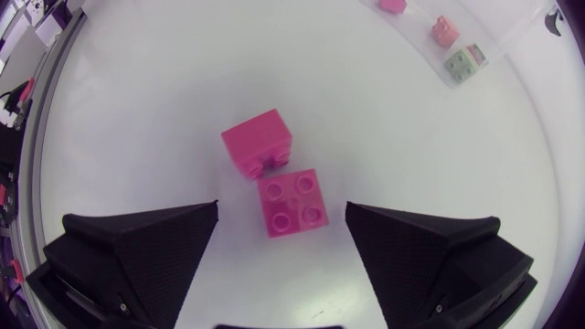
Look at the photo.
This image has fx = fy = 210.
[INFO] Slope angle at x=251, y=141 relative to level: 3 deg
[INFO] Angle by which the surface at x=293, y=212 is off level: 3 deg
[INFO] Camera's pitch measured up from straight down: 16 deg
